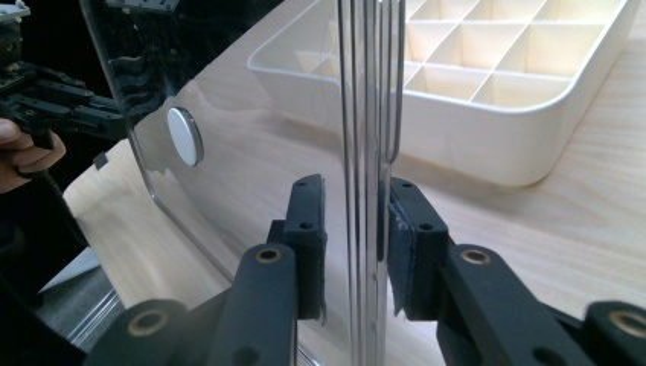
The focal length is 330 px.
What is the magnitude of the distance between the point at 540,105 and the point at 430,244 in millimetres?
139

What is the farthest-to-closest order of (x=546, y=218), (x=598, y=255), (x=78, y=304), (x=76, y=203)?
(x=78, y=304) > (x=76, y=203) > (x=546, y=218) > (x=598, y=255)

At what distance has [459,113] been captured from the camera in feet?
0.649

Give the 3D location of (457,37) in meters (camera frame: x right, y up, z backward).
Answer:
(0.123, 0.132, -0.299)

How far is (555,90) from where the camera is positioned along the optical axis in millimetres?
218

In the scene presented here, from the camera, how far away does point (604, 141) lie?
0.229m

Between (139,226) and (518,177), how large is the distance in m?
0.372

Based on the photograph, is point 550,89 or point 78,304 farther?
point 78,304

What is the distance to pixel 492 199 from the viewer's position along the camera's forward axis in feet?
0.753

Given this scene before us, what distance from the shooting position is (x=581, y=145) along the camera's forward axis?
0.764 ft

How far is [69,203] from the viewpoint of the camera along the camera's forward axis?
1.572 ft

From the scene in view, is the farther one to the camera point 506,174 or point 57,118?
point 57,118

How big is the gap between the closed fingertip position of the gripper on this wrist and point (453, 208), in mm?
150

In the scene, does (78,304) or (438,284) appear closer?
(438,284)

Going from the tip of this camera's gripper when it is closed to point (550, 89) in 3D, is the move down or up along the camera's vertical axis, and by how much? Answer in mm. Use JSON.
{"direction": "up", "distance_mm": 69}

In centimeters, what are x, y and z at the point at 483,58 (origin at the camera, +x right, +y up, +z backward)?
(14.8, 11.4, -30.3)

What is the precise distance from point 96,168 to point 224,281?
37.4cm

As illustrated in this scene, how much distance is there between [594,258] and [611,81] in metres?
0.160

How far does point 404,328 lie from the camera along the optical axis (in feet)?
0.643

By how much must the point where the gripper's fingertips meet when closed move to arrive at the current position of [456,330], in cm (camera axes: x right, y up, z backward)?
(1.9, -2.4, 4.4)

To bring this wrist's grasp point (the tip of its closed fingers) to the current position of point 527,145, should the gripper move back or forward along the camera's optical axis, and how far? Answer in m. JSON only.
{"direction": "forward", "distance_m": 0.080}

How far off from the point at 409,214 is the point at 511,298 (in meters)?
0.030

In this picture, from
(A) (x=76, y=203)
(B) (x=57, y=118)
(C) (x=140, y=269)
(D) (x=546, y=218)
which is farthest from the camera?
(A) (x=76, y=203)

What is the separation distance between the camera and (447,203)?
240 mm

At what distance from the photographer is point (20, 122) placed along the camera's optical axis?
0.267 m

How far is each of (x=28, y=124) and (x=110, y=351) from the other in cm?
31.0

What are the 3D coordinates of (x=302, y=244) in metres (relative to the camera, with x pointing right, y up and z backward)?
(-0.005, -0.014, -0.075)
